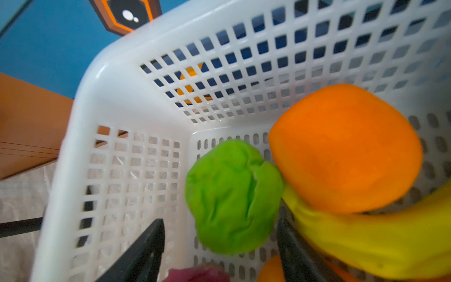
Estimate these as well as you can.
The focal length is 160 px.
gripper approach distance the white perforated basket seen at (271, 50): 5.0 cm.
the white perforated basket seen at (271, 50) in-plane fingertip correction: 3.4 cm to the right and 8.8 cm up.
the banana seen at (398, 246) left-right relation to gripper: Right.
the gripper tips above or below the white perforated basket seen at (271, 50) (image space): Below.
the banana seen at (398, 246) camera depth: 8.3 cm.
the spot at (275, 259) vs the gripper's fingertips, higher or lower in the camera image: Lower.
